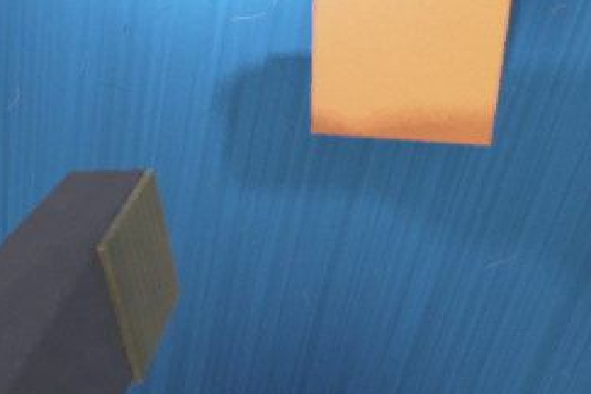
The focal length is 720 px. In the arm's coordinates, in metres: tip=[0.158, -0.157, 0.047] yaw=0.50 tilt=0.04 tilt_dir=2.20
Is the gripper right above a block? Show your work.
Block: at (408, 33)
Spot straight below the gripper: (408, 125)
Gap right in the picture ≈ 0.001 m
Gap up in the picture ≈ 0.016 m
Picture right, in the arm's axes = (cos(yaw), sin(yaw)) = (cos(0.50), sin(0.50)) = (0.878, 0.479)
Picture up, in the arm's axes = (-sin(yaw), cos(yaw)) = (-0.479, 0.878)
Move = gap right × picture right + gap up × picture up = 0.001 × (0.878, 0.479) + 0.016 × (-0.479, 0.878) = (-0.007, 0.015) m
Goal = tip + move = (0.158, -0.157) + (-0.007, 0.015) = (0.151, -0.142) m
Distance to move = √((-0.007)² + 0.015²) = 0.017 m
Lined up (within 0.02 m)? 0.017 < 0.02, so yes
